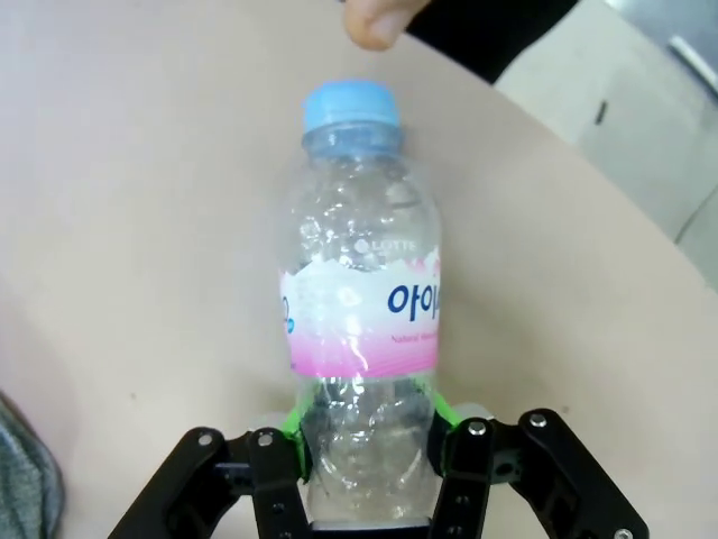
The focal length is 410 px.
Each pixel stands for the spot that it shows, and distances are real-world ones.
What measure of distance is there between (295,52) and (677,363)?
233mm

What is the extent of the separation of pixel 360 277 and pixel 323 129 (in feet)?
0.153

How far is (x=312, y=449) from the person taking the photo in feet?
0.372

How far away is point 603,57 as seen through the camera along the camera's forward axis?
3.214 feet

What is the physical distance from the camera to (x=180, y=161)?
168 mm

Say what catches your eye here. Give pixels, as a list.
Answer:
- clear bottle (357,304)

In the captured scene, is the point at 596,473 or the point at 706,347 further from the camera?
the point at 706,347

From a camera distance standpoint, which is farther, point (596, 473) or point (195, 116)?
point (195, 116)

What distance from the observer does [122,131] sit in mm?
170

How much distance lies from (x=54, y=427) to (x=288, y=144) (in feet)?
0.644

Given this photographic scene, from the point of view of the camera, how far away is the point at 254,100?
16.6 centimetres

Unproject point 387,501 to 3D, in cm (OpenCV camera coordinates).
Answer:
(0.9, 6.4, 10.7)

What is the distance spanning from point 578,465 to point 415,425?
0.157 feet

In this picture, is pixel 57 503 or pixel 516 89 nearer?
pixel 57 503

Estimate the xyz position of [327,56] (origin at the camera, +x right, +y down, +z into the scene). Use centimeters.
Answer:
(-1.3, -9.8, 16.4)

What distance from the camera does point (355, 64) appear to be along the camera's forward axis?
163mm

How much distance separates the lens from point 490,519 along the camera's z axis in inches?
6.30

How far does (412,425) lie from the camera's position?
0.371 feet
